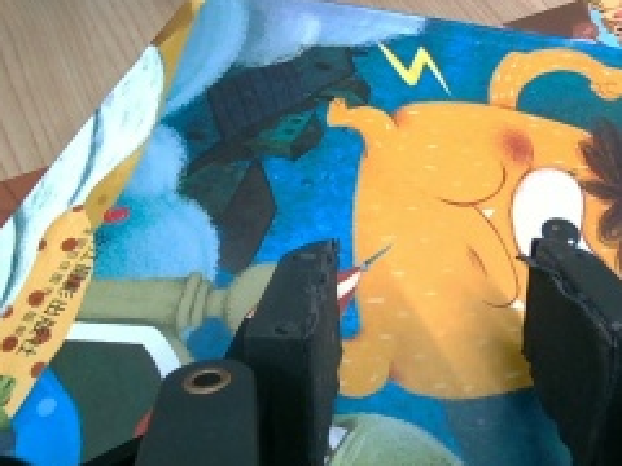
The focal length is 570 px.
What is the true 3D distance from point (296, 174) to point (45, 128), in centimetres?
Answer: 10.8 cm
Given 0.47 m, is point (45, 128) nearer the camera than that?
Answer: Yes
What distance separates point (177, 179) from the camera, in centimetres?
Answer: 14.1 cm
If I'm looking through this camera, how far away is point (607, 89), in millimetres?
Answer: 143 mm
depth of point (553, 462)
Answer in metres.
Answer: 0.091 m
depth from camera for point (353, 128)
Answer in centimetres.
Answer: 14.5 cm
